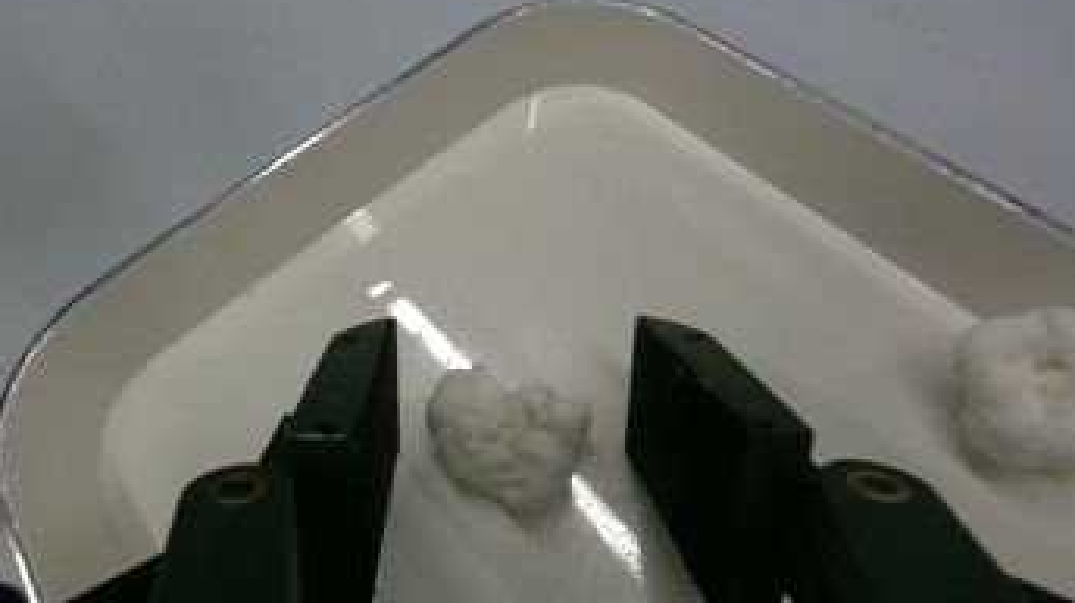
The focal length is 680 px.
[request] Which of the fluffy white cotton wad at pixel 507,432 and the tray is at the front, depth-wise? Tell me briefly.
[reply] Going with the fluffy white cotton wad.
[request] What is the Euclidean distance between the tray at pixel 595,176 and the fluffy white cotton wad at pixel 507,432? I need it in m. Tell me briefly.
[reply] That's roughly 0.065 m.
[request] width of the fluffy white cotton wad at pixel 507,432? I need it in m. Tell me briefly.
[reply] Best guess: 0.016 m.
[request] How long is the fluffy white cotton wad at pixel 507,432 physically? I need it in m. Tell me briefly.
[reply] Approximately 0.023 m.
